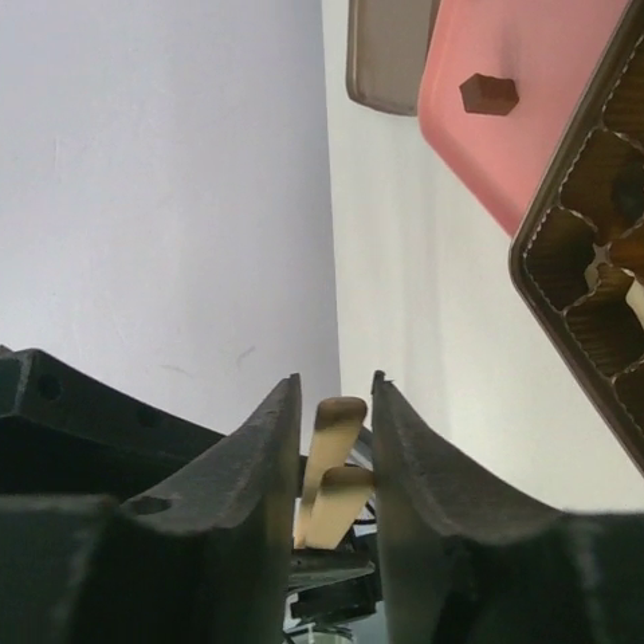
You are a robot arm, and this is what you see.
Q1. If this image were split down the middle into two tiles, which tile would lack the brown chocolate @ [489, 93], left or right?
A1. Left

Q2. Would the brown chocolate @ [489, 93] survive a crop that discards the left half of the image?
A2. Yes

